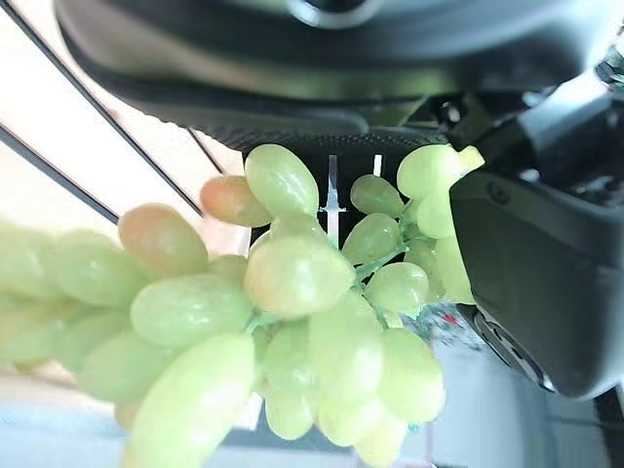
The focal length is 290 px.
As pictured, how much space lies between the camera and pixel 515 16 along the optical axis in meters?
0.039

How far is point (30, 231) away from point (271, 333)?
63 millimetres

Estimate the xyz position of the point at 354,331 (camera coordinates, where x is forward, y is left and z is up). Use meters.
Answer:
(0.072, -0.007, -0.022)

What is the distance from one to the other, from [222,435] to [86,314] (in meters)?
0.045

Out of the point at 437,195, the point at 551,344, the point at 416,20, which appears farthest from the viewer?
the point at 437,195

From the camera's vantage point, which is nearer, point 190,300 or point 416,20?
point 416,20

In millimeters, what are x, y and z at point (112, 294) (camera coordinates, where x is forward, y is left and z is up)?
(72, 53, -13)

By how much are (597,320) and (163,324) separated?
0.277ft

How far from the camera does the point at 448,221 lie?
0.092 meters

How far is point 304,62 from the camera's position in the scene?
47 mm

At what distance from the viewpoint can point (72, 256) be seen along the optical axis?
0.068 m

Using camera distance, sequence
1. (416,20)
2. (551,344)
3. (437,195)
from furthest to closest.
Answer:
(437,195) > (551,344) > (416,20)

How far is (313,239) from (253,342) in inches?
1.18

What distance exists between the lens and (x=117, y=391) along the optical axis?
0.067m

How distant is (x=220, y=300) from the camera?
7.1 cm

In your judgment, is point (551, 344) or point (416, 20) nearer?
point (416, 20)

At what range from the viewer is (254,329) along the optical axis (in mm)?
77

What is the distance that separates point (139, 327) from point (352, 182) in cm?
8.5

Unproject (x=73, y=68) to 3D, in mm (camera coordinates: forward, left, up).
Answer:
(230, 199, 136)

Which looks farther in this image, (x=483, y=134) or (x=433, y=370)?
(x=433, y=370)

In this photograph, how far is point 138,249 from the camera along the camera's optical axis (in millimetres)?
72

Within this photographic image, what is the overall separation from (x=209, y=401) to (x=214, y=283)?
26mm

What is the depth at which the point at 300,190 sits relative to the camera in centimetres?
8.1
